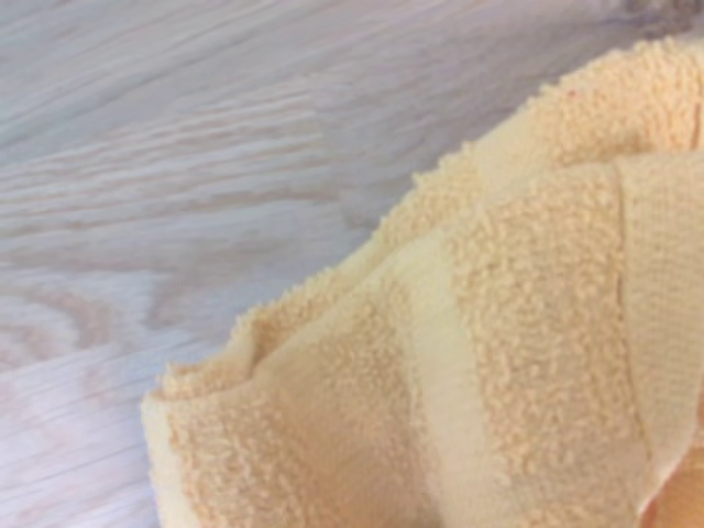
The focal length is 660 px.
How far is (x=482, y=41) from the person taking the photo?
16.4 centimetres

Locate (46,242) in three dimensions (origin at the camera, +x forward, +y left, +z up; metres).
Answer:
(0.176, 0.083, 0.007)

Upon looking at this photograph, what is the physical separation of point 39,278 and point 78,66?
0.057 meters

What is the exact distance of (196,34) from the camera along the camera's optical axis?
0.566 ft

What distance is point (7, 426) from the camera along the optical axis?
0.576 ft

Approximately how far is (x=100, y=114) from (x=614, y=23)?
0.132 meters

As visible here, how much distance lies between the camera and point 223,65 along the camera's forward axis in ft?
0.562

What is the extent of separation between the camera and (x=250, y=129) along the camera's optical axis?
170mm

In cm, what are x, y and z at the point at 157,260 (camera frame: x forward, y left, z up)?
(17.2, 5.3, 0.2)

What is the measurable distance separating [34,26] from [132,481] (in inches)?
4.84

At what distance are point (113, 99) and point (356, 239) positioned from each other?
74 millimetres

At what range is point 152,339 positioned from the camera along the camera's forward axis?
0.171m

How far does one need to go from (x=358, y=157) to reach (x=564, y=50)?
2.22 inches

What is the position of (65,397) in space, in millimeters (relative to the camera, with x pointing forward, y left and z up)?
(174, 77, -34)

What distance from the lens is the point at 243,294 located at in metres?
0.169

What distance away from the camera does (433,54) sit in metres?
0.165

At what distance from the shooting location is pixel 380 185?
0.166m
